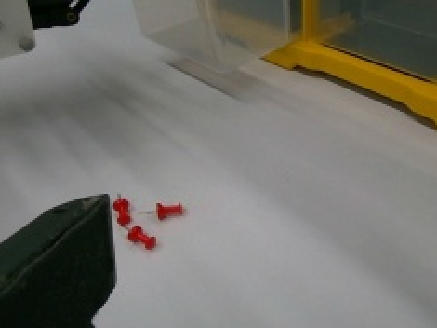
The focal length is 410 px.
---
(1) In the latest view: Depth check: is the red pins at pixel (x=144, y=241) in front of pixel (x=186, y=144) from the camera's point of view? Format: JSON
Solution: {"answer": true}
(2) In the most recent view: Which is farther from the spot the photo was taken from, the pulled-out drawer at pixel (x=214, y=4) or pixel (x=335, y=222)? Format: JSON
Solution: {"answer": "pulled-out drawer at pixel (x=214, y=4)"}
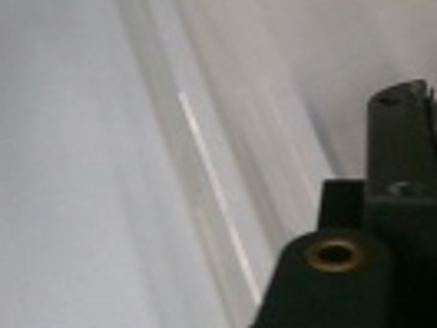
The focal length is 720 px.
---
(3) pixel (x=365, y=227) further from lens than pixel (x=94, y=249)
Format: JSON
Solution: {"answer": false}
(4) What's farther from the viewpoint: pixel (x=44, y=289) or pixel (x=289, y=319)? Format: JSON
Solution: {"answer": "pixel (x=44, y=289)"}
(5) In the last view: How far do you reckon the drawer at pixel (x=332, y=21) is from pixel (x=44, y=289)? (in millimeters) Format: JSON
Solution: {"answer_mm": 123}
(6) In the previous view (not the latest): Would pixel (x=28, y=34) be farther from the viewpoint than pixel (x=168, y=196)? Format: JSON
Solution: {"answer": false}
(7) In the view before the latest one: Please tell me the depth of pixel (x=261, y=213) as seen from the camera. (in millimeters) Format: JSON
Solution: {"answer_mm": 218}
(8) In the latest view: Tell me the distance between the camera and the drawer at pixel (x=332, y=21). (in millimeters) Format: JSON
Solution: {"answer_mm": 239}
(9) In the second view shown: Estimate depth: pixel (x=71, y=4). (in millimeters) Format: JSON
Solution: {"answer_mm": 271}
